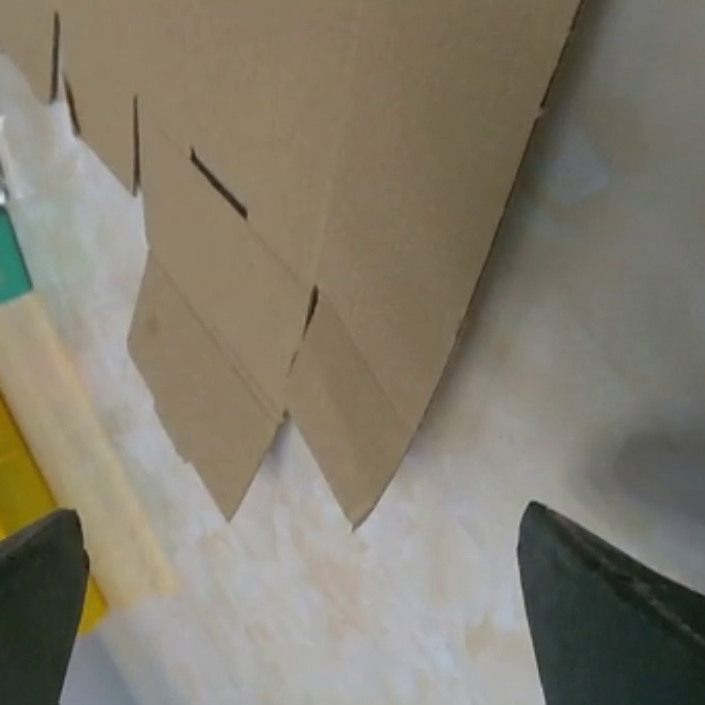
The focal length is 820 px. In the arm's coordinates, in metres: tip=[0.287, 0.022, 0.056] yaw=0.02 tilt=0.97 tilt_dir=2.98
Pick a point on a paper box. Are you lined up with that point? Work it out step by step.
Paper box: pixel (317, 86)
Going straight down, the gripper lands at: (487, 429)
Offset right in the picture ≈ -0.058 m
Offset up in the picture ≈ 0.054 m
Picture right, in the arm's axes = (cos(yaw), sin(yaw)) = (cos(0.02), sin(0.02)) = (1.000, 0.020)
Picture up, in the arm's axes = (-sin(yaw), cos(yaw)) = (-0.020, 1.000)
Move = offset right · picture right + offset up · picture up = -0.058 · (1.000, 0.020) + 0.054 · (-0.020, 1.000) = (-0.059, 0.053) m
Goal = tip + move = (0.287, 0.022) + (-0.059, 0.053) = (0.228, 0.075) m
Distance to move = √((-0.059)² + 0.053²) = 0.079 m
Lined up (within 0.02 m)? 0.079 ≥ 0.02, so no
